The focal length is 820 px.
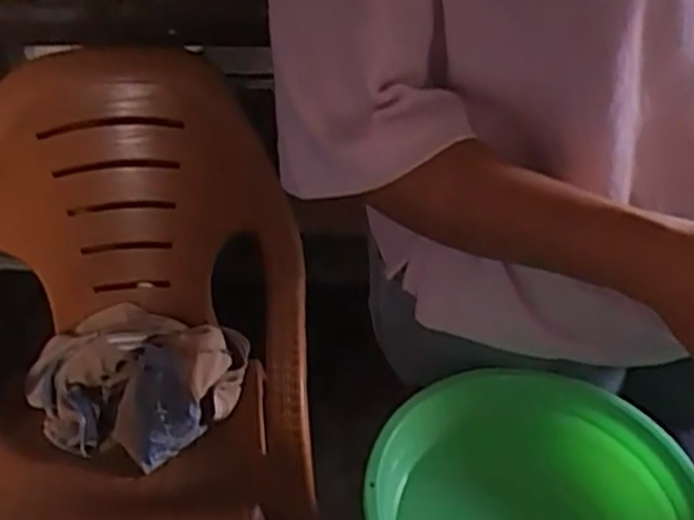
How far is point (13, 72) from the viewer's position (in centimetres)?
118.3

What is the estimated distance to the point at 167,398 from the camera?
3.797ft

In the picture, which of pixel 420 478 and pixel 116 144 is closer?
pixel 420 478

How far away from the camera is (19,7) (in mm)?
1232

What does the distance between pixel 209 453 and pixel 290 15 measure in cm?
64.2

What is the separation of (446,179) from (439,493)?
284mm

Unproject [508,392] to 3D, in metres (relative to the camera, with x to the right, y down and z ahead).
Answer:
(0.126, 0.104, 0.656)

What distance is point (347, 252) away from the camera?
4.663ft

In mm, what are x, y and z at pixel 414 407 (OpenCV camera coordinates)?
(52, 114, 639)

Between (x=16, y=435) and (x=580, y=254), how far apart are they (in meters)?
0.99

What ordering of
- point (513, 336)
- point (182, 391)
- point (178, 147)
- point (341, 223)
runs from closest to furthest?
point (513, 336) → point (182, 391) → point (178, 147) → point (341, 223)

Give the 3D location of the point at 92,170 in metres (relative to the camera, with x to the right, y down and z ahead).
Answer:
(-0.403, -0.142, 1.271)

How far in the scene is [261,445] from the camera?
111.7 centimetres

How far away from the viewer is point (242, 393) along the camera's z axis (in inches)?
47.89

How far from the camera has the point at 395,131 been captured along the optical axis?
52.1 centimetres

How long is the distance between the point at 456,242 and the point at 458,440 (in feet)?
0.66

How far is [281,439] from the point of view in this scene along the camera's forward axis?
3.600ft

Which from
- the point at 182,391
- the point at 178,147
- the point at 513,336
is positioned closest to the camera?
the point at 513,336

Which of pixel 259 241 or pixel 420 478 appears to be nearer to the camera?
pixel 420 478

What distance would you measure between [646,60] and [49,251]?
1.02m

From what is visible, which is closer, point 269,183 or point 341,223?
point 269,183

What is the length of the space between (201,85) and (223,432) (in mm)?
513

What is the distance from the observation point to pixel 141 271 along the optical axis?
4.328 feet
